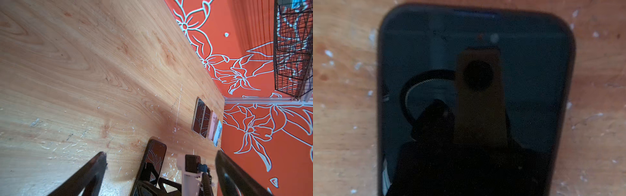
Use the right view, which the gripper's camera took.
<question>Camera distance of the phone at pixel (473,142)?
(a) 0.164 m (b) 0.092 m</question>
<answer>b</answer>
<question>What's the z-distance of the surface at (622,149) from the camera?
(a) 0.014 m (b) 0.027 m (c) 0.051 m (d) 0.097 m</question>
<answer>d</answer>
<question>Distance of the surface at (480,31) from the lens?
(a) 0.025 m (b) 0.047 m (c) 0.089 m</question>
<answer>c</answer>
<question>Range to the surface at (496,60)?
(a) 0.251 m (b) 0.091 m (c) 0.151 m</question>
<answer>b</answer>
